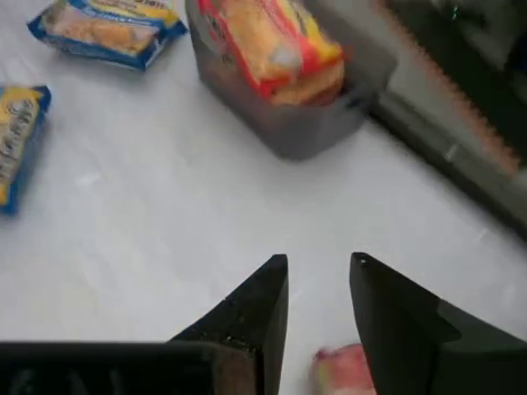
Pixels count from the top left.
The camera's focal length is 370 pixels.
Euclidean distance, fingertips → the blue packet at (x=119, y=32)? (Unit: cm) The gap between the jaw tips and the blue packet at (x=119, y=32) is about 40.4 cm.
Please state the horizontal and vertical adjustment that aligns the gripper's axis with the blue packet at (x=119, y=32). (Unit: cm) To line the gripper up with the blue packet at (x=119, y=32) in its own frame, it should move 19.2 cm left and 9.4 cm up.
